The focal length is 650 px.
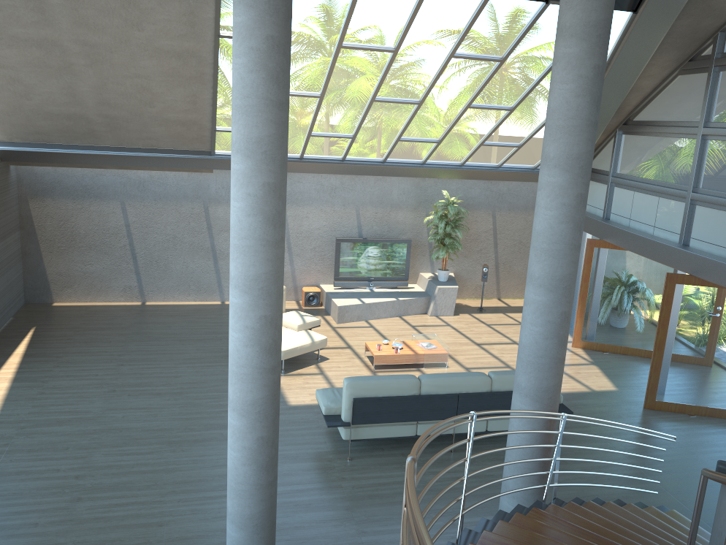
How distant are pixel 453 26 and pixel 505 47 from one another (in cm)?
92

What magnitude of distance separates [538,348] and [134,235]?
934cm

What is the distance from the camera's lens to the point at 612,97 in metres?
9.91

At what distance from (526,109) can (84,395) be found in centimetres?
775

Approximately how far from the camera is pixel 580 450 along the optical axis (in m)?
7.84

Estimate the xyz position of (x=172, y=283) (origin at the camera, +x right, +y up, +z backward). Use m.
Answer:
(-3.74, -0.21, -12.75)

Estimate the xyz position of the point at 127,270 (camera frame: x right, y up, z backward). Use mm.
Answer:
(-4540, 35, -12489)

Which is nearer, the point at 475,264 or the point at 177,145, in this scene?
the point at 177,145

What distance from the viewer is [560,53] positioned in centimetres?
470

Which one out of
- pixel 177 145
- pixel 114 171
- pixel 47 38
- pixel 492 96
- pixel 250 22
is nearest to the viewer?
pixel 250 22

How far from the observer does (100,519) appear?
5999 mm

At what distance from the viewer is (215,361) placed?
991 centimetres

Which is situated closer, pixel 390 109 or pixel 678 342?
pixel 678 342

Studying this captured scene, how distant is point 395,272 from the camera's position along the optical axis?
13.4 meters

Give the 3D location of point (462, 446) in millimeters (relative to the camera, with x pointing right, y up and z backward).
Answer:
(1196, -2081, -7771)

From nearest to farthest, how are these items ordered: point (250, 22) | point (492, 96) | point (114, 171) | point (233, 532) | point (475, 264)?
point (250, 22)
point (233, 532)
point (492, 96)
point (114, 171)
point (475, 264)

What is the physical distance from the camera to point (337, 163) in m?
11.7

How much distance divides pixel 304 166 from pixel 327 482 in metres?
6.44

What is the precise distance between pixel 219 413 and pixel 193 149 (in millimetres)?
4950

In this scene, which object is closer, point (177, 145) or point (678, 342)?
point (678, 342)

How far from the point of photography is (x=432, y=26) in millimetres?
8045

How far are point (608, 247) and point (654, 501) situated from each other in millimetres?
5216

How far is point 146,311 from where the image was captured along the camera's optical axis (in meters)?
12.1
